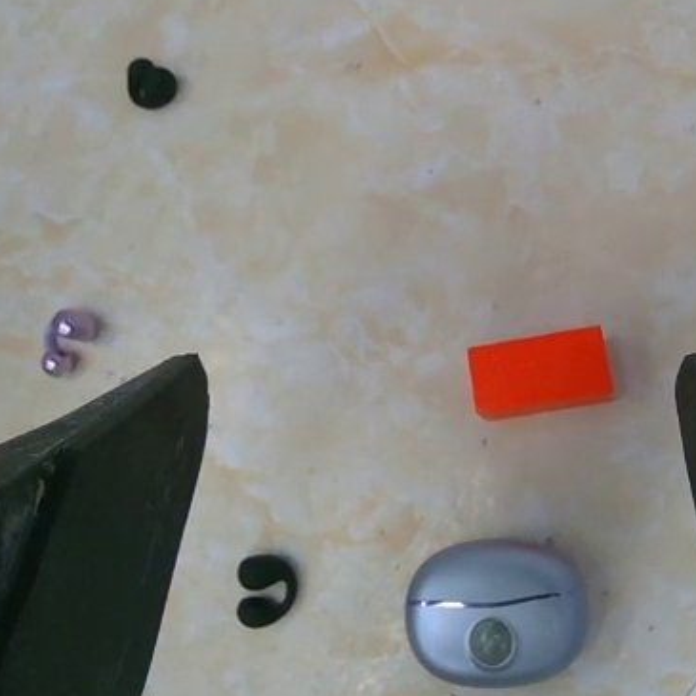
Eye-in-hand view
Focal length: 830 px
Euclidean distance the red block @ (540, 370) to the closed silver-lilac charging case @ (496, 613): 0.083 meters
